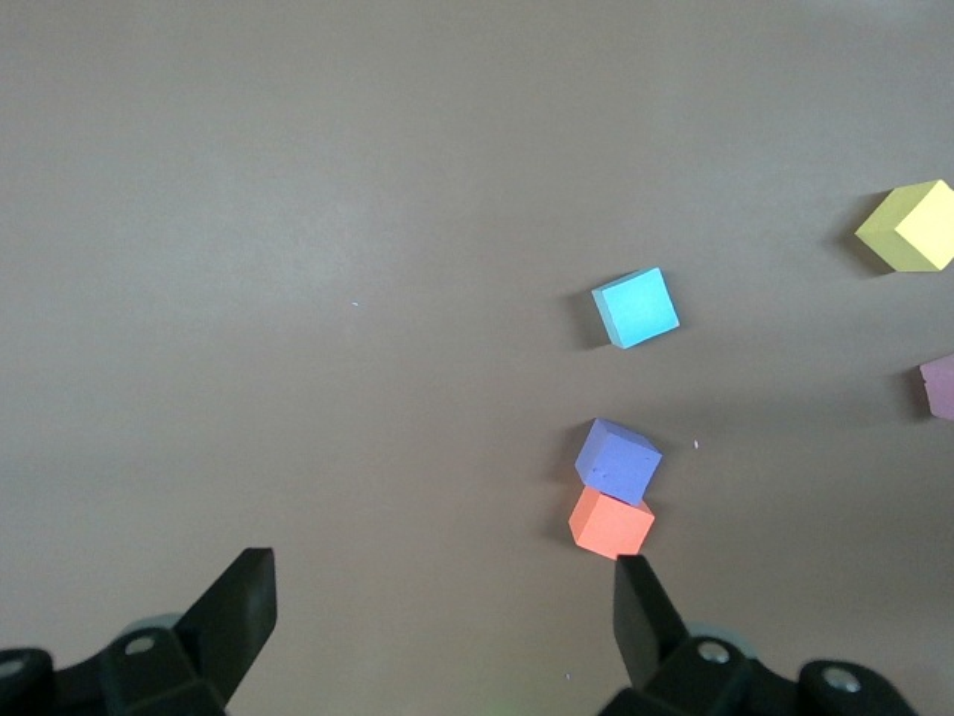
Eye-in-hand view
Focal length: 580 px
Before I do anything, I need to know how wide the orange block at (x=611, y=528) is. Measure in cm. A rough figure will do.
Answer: 8 cm
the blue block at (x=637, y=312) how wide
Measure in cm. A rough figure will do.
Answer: 7 cm
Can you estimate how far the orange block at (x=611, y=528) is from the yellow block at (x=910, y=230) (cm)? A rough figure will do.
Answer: 41 cm
